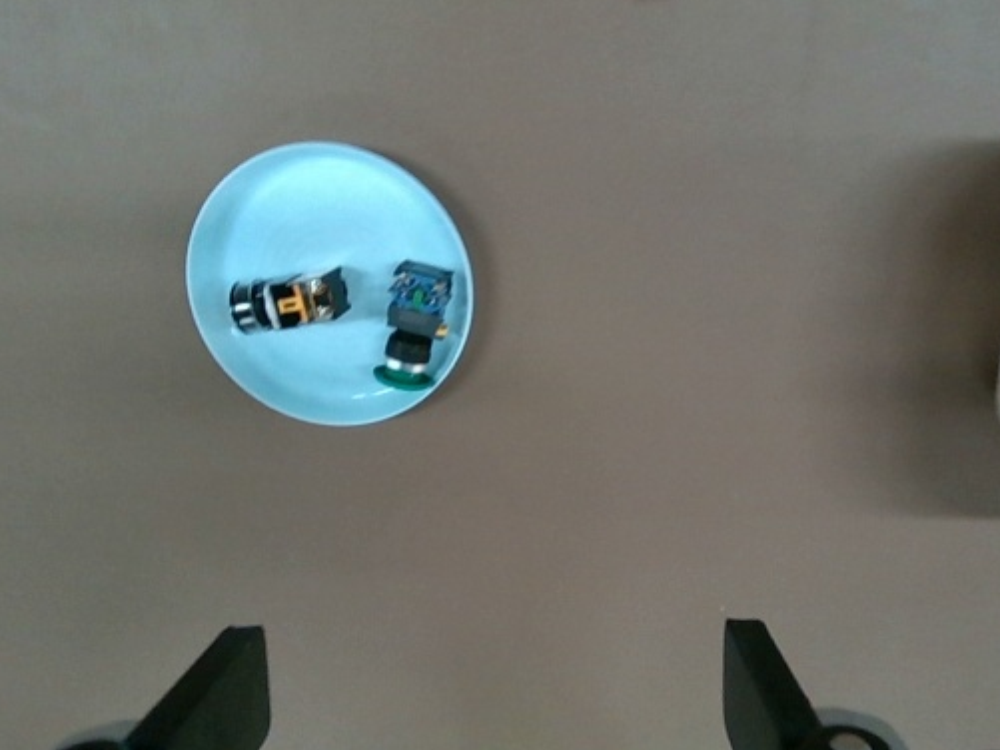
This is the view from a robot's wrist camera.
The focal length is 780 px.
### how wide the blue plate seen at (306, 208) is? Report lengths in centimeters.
18.4 centimeters

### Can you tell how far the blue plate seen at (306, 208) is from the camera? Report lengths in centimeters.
49.4 centimeters

